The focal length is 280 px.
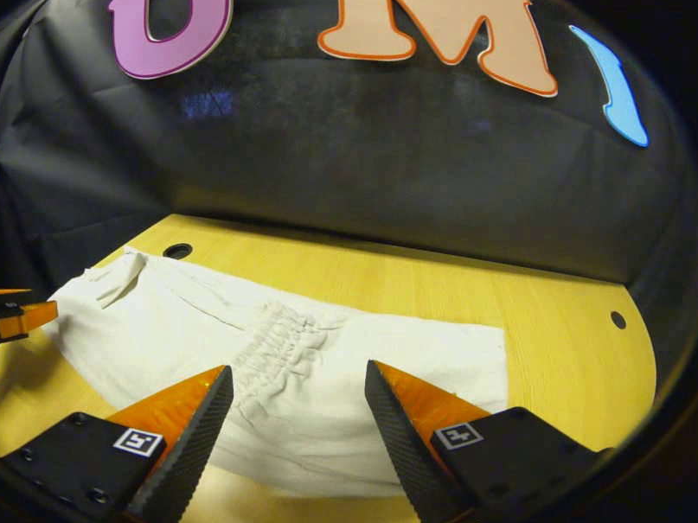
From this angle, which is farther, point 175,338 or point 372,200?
point 372,200

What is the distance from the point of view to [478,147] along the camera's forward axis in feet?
1.15

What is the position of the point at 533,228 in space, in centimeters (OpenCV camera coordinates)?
(33.8, -6.2, 41.7)

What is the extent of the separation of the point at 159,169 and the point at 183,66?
0.25m

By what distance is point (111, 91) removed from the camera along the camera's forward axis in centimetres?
27.1

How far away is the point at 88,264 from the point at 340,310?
25.40 inches

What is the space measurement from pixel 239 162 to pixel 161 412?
1.441ft

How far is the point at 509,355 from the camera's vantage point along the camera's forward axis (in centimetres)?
31.4

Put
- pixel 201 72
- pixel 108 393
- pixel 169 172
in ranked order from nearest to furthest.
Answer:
pixel 108 393 < pixel 201 72 < pixel 169 172

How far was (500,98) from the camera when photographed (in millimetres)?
289

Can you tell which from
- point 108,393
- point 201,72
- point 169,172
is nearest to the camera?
point 108,393

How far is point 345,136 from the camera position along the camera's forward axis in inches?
14.55

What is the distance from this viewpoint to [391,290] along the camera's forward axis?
0.42m

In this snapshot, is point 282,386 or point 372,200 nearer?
point 282,386

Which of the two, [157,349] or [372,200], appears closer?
[157,349]

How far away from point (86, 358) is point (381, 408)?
0.37 meters

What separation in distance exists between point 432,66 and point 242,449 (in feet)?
1.75

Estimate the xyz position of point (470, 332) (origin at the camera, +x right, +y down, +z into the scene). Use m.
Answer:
(0.146, 0.094, 0.297)

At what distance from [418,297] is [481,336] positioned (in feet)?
0.44

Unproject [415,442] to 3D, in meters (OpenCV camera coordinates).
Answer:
(0.029, 0.075, 0.081)

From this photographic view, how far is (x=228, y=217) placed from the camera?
52.8 centimetres

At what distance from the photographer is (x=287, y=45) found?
265 millimetres

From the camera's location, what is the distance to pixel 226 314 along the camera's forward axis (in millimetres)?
332
